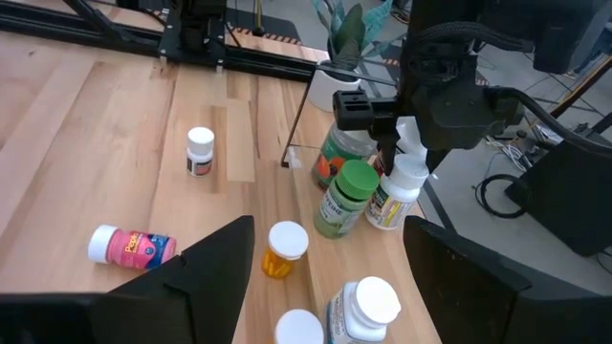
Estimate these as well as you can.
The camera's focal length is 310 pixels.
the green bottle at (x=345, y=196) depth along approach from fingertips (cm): 21.0
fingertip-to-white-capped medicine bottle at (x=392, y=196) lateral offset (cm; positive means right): 9.5
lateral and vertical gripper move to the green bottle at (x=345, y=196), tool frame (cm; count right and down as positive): [3.4, 8.5]
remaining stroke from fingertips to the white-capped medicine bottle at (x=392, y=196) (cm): 24.2
